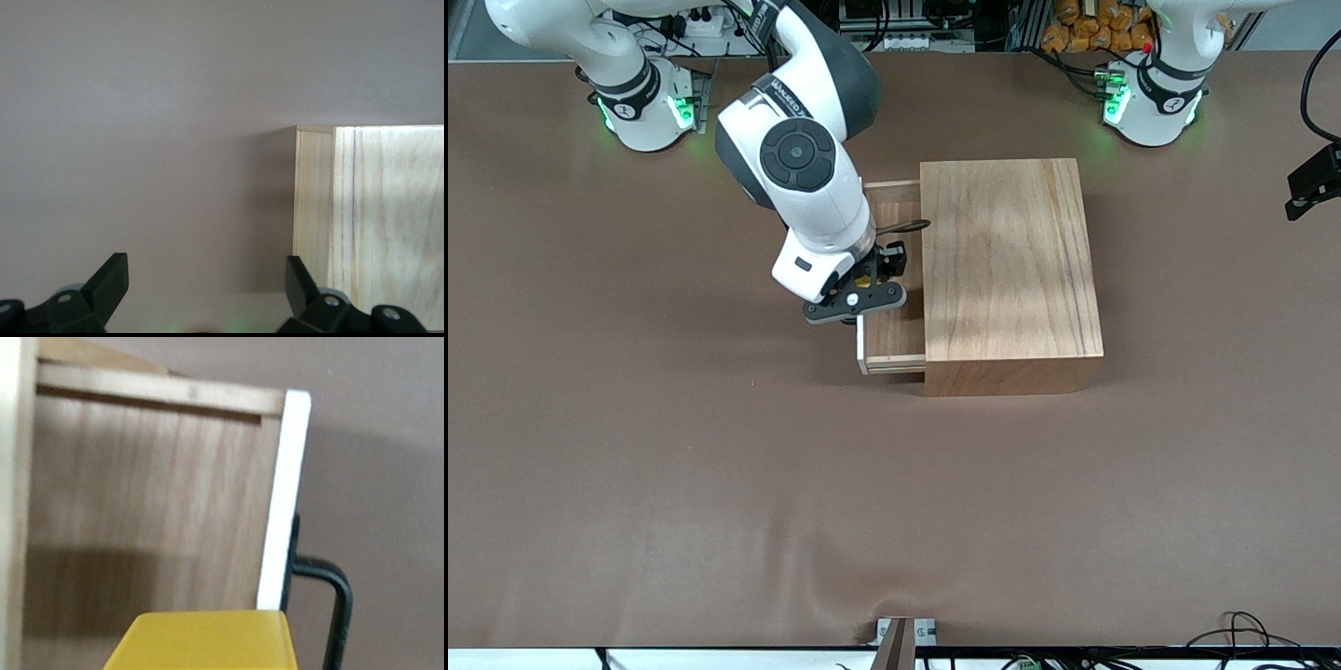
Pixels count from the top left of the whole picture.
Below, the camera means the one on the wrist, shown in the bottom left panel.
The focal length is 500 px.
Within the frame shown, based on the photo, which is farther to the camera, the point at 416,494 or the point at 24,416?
the point at 416,494

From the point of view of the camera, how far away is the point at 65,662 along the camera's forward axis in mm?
286

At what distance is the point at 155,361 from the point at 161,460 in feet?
0.477

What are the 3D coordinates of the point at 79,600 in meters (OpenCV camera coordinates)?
(-0.079, 0.054, 0.278)

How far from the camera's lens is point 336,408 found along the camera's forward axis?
0.364 metres

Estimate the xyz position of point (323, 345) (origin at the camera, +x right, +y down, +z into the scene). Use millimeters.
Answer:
(73, -114, 358)

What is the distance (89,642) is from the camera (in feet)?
0.925

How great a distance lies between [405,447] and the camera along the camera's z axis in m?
0.359

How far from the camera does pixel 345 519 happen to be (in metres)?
0.377

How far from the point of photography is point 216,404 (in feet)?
0.652

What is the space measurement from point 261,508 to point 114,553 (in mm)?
92

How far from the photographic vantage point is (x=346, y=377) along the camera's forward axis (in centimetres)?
35.9

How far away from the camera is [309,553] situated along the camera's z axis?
1.268 feet

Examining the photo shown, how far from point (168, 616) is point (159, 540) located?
0.109 meters

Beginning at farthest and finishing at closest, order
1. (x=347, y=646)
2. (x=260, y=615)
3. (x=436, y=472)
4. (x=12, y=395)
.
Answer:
(x=347, y=646), (x=436, y=472), (x=12, y=395), (x=260, y=615)

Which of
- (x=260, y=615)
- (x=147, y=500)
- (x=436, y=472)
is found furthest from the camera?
(x=436, y=472)

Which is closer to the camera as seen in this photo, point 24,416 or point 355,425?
point 24,416

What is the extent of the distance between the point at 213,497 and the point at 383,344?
0.616 feet

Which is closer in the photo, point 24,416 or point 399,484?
point 24,416

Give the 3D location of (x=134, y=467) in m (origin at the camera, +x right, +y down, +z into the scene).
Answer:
(-0.045, -0.018, 0.262)

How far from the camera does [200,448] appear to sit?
25.4cm

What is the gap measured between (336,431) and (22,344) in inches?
9.52

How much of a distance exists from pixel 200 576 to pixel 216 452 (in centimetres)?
6.6
